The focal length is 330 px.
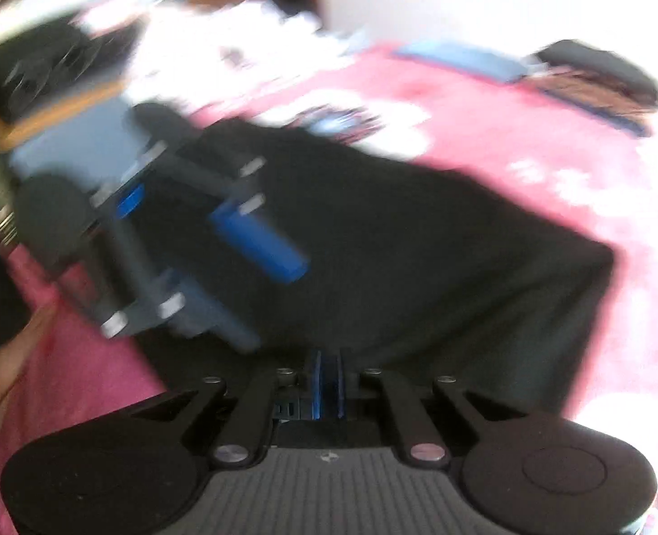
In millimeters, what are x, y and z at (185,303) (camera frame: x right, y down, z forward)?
(-65, 16, 144)

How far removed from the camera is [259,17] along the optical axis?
531 millimetres

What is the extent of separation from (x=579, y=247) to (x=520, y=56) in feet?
4.794

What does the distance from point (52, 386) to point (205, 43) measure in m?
0.576

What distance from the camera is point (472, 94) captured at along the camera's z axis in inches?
19.37

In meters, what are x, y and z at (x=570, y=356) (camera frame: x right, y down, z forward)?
(0.152, 0.055, 0.167)

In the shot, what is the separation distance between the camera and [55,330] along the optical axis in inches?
9.04

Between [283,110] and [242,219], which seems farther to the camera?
[283,110]

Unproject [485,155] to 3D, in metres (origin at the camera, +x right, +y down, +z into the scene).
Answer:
(0.176, -0.127, 0.336)

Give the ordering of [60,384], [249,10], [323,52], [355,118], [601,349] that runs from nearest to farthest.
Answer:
[601,349]
[60,384]
[355,118]
[249,10]
[323,52]

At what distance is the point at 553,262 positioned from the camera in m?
0.213

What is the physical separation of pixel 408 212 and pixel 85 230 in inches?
9.00

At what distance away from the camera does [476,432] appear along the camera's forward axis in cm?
5.8

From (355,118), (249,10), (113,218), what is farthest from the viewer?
(249,10)

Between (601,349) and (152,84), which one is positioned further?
(152,84)

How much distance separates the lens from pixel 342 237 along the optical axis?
0.839 feet

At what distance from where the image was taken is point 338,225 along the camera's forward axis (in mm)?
266

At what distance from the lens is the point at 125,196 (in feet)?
0.455

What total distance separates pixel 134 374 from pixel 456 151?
37.8cm

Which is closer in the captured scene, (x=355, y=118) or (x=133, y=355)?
(x=133, y=355)

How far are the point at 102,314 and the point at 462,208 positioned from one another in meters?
0.261

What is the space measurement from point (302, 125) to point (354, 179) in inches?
5.74

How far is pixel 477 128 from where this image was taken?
390 millimetres
